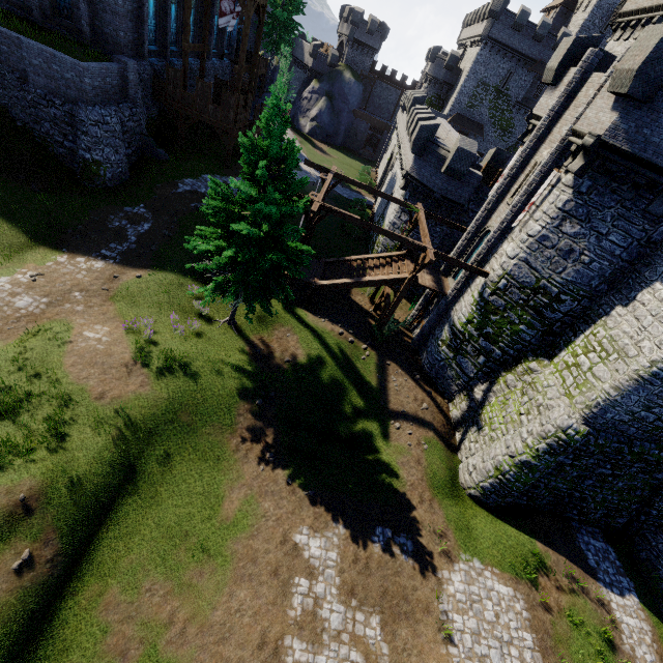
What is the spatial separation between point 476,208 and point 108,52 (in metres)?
26.9

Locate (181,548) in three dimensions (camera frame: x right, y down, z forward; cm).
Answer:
(-501, 726, 1109)

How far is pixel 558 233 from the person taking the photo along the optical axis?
14.3 metres

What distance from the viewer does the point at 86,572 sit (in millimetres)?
9797

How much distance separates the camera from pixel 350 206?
39.7 meters

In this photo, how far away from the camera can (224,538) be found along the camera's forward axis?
11.7 m

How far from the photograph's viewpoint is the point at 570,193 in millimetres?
13734

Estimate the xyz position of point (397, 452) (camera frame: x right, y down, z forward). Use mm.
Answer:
(3187, 5848, 16062)

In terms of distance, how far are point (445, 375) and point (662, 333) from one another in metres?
9.97

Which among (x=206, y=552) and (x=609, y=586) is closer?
(x=206, y=552)

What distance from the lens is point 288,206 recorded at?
12.9 meters

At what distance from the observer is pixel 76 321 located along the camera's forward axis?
15.5 metres

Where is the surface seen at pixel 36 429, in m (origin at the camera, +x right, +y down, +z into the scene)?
(-10.02, 3.33, 11.27)

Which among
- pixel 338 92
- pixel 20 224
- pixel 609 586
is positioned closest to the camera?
pixel 609 586

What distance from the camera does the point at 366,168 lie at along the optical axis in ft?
168

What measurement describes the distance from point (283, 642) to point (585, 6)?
7413 centimetres

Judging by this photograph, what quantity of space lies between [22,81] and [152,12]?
10076mm

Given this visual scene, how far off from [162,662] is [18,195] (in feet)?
77.2

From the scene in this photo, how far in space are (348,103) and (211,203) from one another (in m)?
55.4

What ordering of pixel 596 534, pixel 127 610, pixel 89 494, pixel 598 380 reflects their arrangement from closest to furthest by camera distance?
pixel 127 610
pixel 89 494
pixel 598 380
pixel 596 534

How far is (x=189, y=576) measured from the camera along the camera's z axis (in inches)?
419

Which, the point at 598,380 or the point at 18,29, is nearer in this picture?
the point at 598,380
